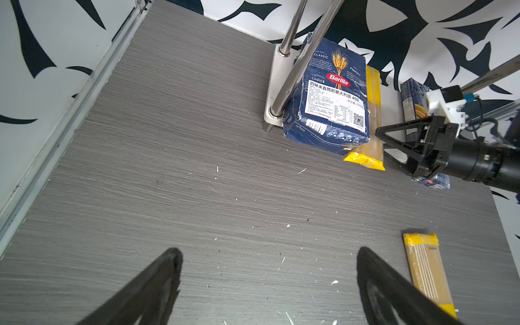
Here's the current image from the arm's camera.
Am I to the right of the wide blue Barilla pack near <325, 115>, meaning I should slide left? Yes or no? no
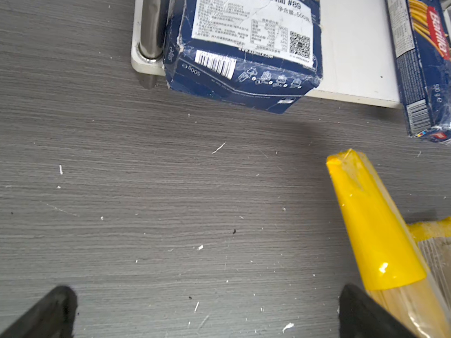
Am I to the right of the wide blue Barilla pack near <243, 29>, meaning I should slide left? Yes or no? no
